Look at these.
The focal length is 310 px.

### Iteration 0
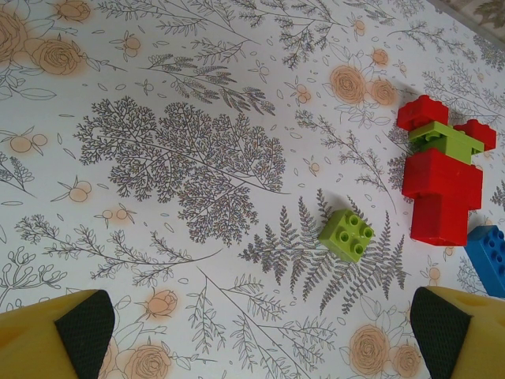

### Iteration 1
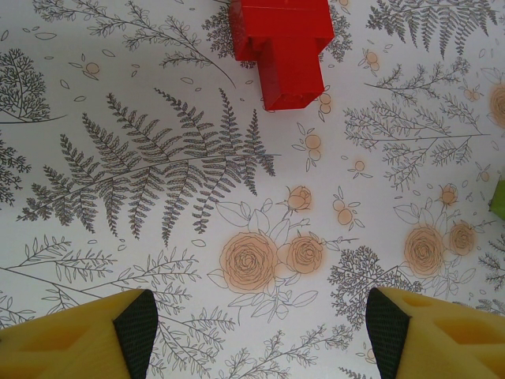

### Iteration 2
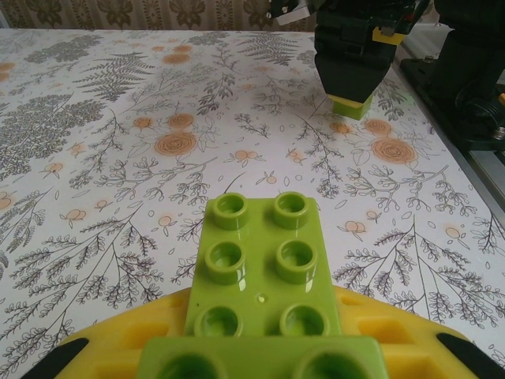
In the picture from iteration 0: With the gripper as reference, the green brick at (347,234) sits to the right.
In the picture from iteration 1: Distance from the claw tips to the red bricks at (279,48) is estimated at 0.163m.
